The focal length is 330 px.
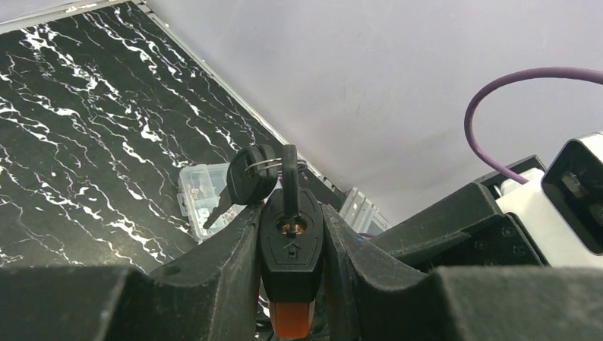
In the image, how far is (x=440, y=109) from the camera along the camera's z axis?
66.1cm

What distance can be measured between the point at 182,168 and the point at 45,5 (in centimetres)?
40.9

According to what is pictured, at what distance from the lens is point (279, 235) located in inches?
4.60

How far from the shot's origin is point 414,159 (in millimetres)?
752

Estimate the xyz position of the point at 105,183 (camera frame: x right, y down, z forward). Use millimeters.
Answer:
(-328, 22, 541)

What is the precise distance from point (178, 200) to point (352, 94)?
423 millimetres

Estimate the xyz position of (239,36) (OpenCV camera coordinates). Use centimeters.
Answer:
(-14.4, -31.1, 76.2)

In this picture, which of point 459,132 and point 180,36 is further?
point 180,36

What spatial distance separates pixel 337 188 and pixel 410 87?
322 millimetres

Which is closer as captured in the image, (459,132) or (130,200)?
(130,200)

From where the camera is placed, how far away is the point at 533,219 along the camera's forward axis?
0.525 ft

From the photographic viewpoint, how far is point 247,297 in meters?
0.089

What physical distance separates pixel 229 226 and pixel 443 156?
0.694 meters

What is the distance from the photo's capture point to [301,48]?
0.712 meters

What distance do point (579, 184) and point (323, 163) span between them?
2.394ft

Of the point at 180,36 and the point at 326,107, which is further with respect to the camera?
the point at 180,36

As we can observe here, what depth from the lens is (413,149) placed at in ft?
2.425

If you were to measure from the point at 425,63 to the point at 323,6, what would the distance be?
8.95 inches

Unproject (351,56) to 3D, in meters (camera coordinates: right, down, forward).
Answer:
(0.102, -0.234, 0.676)

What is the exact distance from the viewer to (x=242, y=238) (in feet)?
0.324

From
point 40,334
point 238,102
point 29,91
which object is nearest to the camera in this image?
point 40,334

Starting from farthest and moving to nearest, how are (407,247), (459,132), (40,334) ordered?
(459,132), (407,247), (40,334)

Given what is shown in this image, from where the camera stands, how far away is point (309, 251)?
11.4 cm
